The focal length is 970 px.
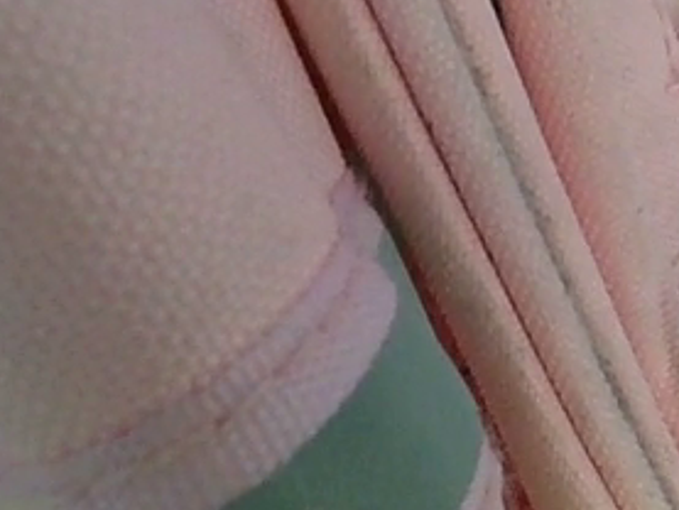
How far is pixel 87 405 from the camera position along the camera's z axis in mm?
56

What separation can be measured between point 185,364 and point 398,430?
0.045 feet

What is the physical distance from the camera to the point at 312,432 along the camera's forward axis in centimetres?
5.7

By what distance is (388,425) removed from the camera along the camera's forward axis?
59mm

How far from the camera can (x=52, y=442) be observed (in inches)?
2.25

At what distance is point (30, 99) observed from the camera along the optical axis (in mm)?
54

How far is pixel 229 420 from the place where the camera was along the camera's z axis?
5.6 cm

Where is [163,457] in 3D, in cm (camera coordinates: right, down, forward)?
(-1.0, 1.2, 5.7)

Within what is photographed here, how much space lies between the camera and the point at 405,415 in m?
0.06

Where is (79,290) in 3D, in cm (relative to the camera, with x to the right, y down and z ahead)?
(-1.4, 0.2, 5.5)

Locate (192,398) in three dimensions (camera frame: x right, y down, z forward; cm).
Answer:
(-0.8, 0.8, 5.5)

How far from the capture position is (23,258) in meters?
0.06

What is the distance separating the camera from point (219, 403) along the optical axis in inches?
2.18
